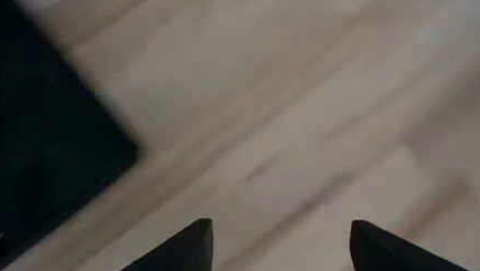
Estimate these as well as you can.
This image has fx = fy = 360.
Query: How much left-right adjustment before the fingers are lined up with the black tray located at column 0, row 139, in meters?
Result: 0.164 m to the left
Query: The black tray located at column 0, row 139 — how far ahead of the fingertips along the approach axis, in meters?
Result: 0.110 m
